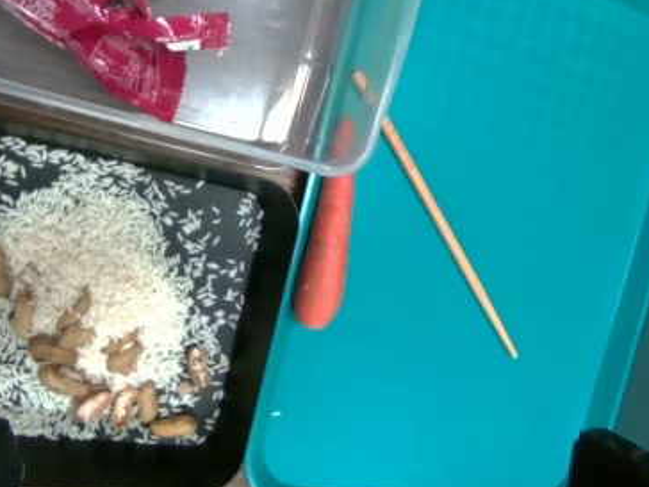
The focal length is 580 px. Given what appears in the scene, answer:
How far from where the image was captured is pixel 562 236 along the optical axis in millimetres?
443

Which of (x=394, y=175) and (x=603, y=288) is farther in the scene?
(x=603, y=288)

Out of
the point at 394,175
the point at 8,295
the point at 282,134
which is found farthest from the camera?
the point at 394,175

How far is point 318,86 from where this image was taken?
0.349 metres

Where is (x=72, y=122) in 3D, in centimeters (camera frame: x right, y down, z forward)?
(-13.7, -6.6, 30.7)

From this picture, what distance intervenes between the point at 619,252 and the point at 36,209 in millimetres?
421

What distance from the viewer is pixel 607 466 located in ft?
0.286

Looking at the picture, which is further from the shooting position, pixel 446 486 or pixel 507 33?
pixel 446 486

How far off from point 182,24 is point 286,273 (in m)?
0.152

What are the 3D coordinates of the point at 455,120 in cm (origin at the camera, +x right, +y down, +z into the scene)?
(8.8, -8.3, 39.5)

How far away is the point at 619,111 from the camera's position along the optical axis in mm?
446

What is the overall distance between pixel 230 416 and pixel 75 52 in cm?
22.8

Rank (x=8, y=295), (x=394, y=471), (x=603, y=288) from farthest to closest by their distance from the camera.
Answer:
(x=603, y=288), (x=394, y=471), (x=8, y=295)

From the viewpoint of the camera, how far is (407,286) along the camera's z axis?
40.0 centimetres

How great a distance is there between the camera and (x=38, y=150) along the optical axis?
0.997 ft

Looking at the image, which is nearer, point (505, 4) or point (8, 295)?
point (8, 295)

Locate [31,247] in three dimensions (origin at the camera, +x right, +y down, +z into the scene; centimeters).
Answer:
(-16.0, 0.2, 30.6)

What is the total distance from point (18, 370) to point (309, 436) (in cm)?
18.8

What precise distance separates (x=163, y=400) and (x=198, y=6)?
23.3 cm

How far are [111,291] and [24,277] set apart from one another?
0.152 feet

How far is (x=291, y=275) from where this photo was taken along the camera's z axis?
0.357m

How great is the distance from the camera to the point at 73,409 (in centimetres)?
32.9

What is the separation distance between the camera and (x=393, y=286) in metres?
0.396
